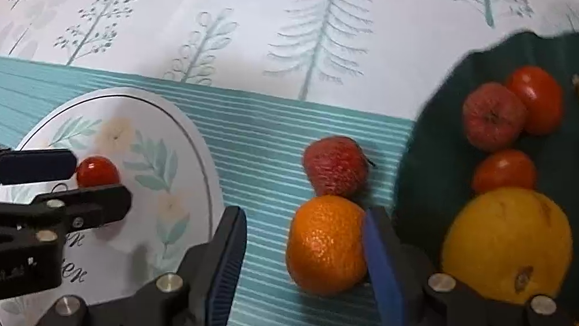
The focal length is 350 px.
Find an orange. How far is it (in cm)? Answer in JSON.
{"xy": [327, 243], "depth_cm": 12.4}
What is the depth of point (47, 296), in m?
0.148
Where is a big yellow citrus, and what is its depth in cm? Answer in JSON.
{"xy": [508, 243], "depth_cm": 9.7}
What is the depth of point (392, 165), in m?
0.171
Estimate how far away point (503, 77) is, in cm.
16.6
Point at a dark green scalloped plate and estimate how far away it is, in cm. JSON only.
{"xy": [447, 95], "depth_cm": 15.8}
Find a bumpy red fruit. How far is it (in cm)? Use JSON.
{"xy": [335, 167], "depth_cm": 14.8}
